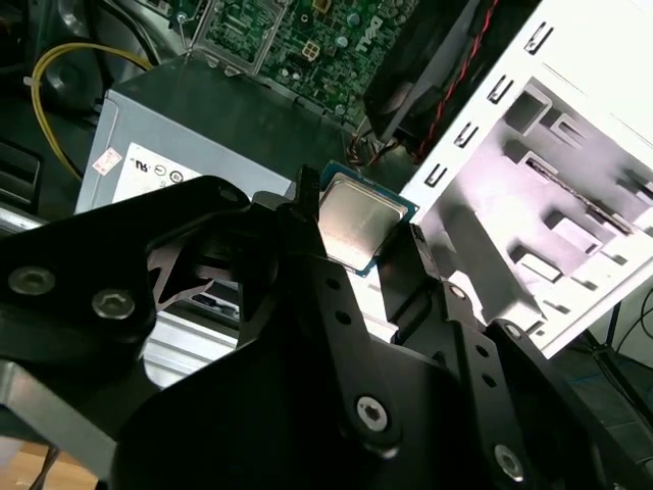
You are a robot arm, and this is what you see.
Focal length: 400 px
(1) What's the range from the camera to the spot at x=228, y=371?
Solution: 0.068m
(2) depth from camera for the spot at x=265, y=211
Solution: 0.117m
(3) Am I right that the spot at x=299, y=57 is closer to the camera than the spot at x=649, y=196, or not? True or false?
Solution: True
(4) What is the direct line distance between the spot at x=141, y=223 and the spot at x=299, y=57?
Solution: 0.256m
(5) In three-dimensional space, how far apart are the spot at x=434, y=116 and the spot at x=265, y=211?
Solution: 0.106m
